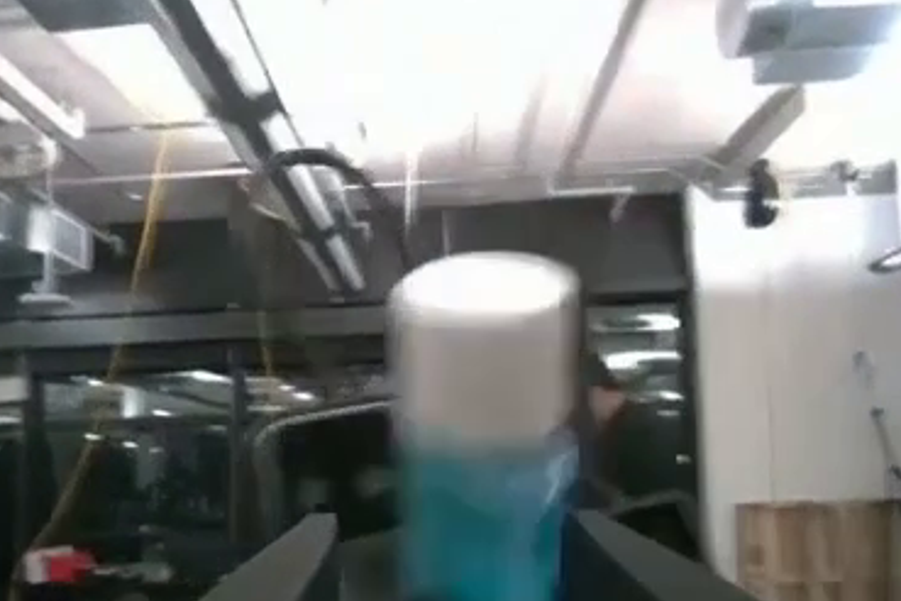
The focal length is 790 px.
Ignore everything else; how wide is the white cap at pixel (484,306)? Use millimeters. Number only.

24

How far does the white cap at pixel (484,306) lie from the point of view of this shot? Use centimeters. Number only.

9.6

